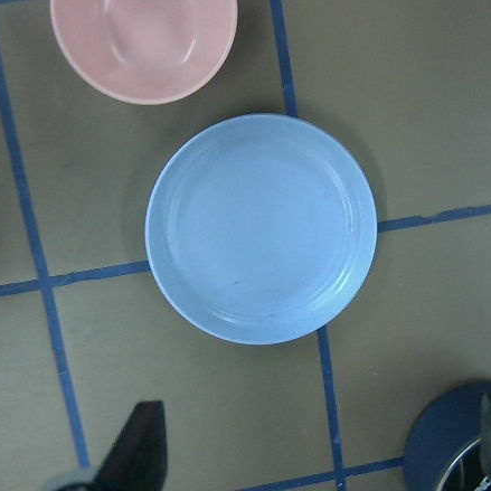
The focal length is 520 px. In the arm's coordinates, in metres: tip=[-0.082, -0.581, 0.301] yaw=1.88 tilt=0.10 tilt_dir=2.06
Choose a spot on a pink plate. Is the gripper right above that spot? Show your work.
Pink plate: at (143, 21)
Going straight down, the gripper lands at: (261, 255)
Offset right in the image ≈ -0.092 m
Offset up in the image ≈ 0.202 m
Image right, in the arm's axes = (cos(yaw), sin(yaw)) = (cos(1.88), sin(1.88)) = (-0.304, 0.953)
Image up, in the arm's axes = (-sin(yaw), cos(yaw)) = (-0.953, -0.304)
Move = offset right · image right + offset up · image up = -0.092 · (-0.304, 0.953) + 0.202 · (-0.953, -0.304) = (-0.165, -0.149) m
Goal = tip + move = (-0.082, -0.581) + (-0.165, -0.149) = (-0.247, -0.730) m
Length of the move = √((-0.165)² + (-0.149)²) = 0.222 m
Lined up (within 0.02 m)? 0.222 ≥ 0.02, so no
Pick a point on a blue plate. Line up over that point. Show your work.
Blue plate: at (261, 219)
Going straight down, the gripper lands at: (261, 255)
Offset right in the image ≈ 0.001 m
Offset up in the image ≈ 0.032 m
Image right, in the arm's axes = (cos(yaw), sin(yaw)) = (cos(1.88), sin(1.88)) = (-0.304, 0.953)
Image up, in the arm's axes = (-sin(yaw), cos(yaw)) = (-0.953, -0.304)
Move = offset right · image right + offset up · image up = 0.001 · (-0.304, 0.953) + 0.032 · (-0.953, -0.304) = (-0.031, -0.009) m
Goal = tip + move = (-0.082, -0.581) + (-0.031, -0.009) = (-0.113, -0.590) m
Length of the move = √((-0.031)² + (-0.009)²) = 0.032 m
Lined up before moving (within 0.02 m)? 0.032 ≥ 0.02, so no
